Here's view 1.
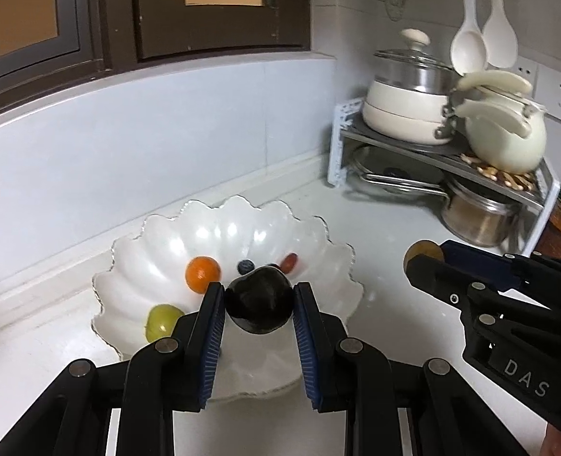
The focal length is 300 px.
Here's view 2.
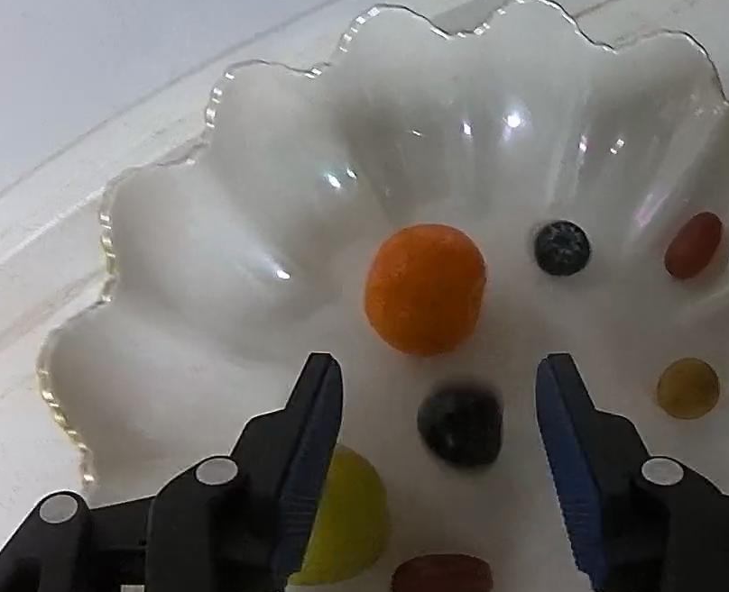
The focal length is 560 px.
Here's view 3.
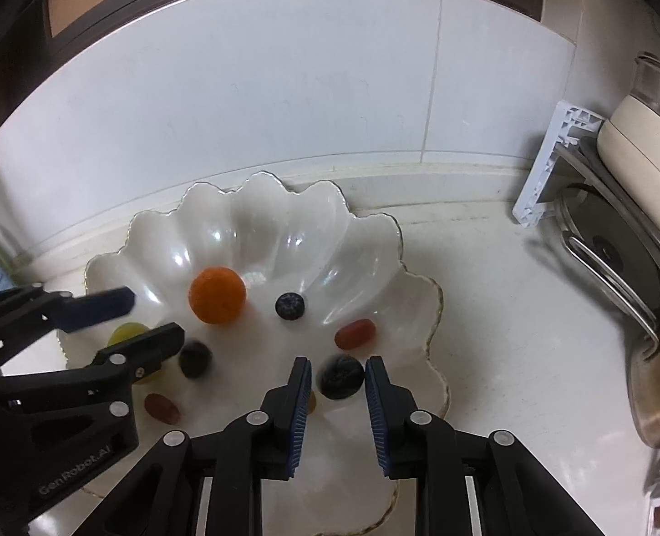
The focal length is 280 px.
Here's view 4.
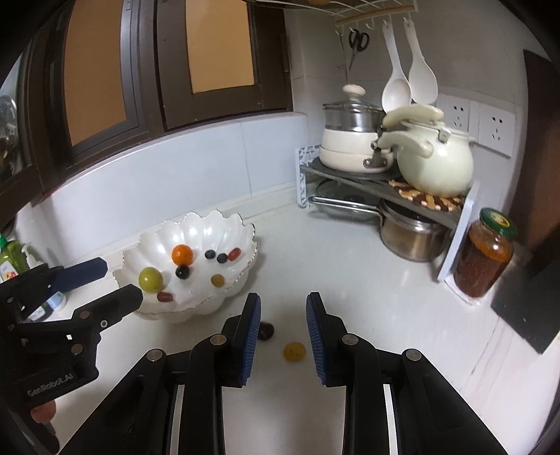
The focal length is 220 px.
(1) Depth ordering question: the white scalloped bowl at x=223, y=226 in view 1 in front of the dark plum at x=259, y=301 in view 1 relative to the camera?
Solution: no
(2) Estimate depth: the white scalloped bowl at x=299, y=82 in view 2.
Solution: 20.1cm
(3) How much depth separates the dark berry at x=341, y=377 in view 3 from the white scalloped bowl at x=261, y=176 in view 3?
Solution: 11.9cm
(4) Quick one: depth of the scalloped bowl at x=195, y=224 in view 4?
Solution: 46.0cm
